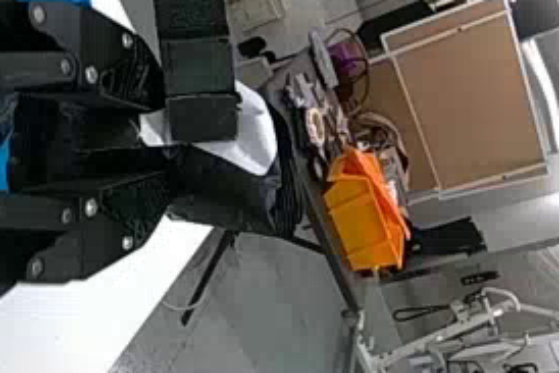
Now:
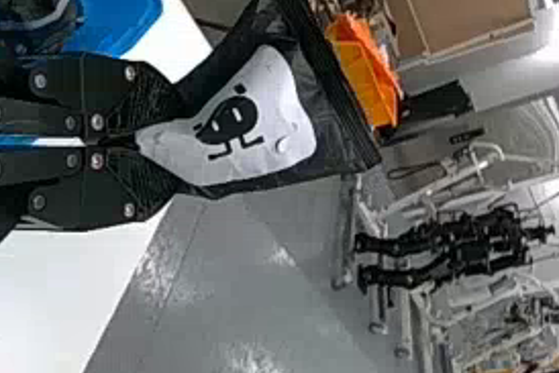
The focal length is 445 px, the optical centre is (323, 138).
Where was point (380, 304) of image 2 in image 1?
out of view
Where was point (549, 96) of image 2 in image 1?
out of view
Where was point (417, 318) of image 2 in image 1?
out of view
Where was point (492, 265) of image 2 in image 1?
out of view
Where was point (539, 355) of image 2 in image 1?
out of view
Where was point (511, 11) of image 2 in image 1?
[523, 155]
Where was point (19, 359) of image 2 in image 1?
out of view
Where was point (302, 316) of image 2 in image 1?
out of view
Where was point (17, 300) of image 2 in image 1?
out of view
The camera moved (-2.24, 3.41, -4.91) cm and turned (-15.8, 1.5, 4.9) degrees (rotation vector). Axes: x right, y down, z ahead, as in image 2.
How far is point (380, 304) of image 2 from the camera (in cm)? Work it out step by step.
In image 1: out of view, so can't triangulate
Depth by eye ≈ 334.6 cm
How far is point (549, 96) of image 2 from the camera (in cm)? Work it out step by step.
In image 1: out of view, so can't triangulate
Depth by eye ≈ 482.7 cm
